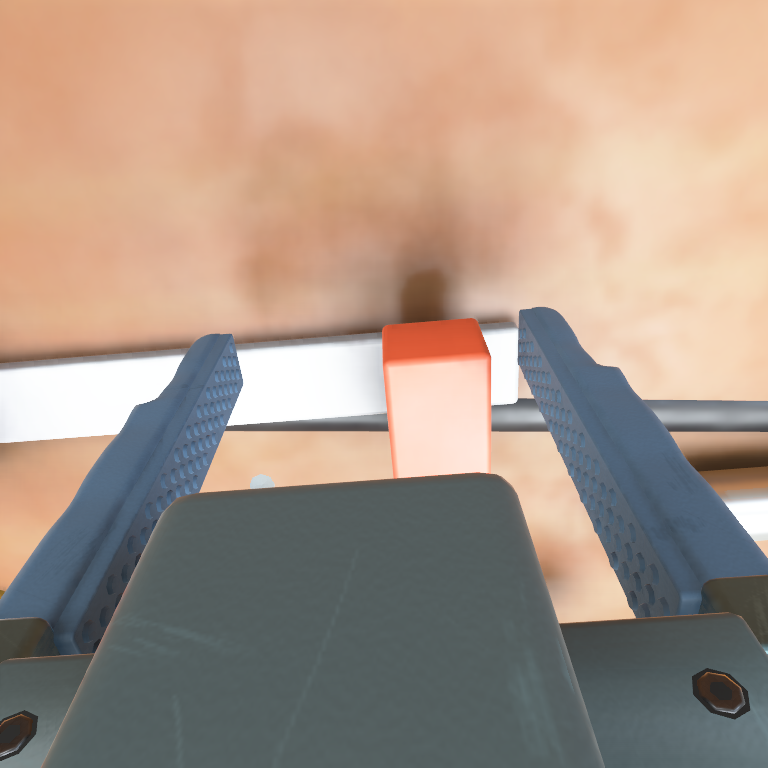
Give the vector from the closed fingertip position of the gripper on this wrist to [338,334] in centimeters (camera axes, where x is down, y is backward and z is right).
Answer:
(-0.7, -3.5, -1.4)

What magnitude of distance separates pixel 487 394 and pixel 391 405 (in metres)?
0.027

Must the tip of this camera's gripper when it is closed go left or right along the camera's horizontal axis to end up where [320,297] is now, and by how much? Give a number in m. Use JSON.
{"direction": "left", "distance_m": 0.020}

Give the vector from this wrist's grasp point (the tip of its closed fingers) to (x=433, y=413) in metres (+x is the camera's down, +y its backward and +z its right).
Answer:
(0.019, 0.003, 0.016)

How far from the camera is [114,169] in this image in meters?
0.177

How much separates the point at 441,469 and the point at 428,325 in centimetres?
4.4

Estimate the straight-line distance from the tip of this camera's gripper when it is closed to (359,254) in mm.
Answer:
39

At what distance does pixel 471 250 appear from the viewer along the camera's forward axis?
190 mm

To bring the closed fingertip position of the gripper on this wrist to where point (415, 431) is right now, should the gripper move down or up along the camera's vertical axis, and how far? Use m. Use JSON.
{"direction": "down", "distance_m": 0.024}

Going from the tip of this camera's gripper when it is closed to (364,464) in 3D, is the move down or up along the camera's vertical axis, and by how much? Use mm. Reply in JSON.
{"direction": "down", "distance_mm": 43}

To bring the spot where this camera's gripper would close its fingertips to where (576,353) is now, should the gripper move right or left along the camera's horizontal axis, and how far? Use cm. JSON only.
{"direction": "right", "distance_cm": 4.7}

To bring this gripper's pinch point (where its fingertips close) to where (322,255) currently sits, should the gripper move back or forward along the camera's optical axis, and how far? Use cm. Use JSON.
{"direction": "forward", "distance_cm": 2.2}

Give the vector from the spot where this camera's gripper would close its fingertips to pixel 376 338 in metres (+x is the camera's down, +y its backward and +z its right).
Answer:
(-0.005, -0.029, -0.001)

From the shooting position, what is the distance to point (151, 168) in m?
0.177

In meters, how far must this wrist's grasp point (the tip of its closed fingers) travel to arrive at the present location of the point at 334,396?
0.044

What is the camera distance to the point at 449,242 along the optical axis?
0.189 meters

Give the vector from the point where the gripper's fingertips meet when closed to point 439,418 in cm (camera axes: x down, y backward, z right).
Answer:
(2.1, 0.2, 1.8)

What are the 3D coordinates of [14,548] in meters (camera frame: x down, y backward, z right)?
(0.071, -0.250, -0.159)

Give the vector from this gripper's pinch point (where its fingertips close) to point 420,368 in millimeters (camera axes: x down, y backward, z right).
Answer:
(6, 10, 12)
